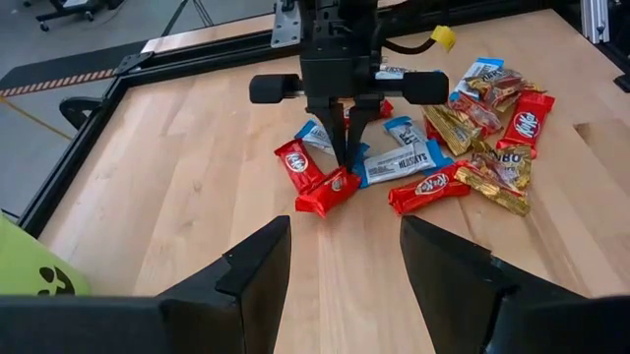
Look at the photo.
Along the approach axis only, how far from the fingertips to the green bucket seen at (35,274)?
approximately 12.2 centimetres
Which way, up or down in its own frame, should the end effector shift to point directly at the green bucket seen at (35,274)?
down
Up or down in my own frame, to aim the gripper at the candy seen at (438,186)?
down
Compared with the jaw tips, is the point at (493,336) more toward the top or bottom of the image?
bottom
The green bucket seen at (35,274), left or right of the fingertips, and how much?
left by 24.4 centimetres
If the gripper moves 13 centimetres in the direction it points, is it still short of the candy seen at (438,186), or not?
yes
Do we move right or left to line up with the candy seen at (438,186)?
right
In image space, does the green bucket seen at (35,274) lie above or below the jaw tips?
below
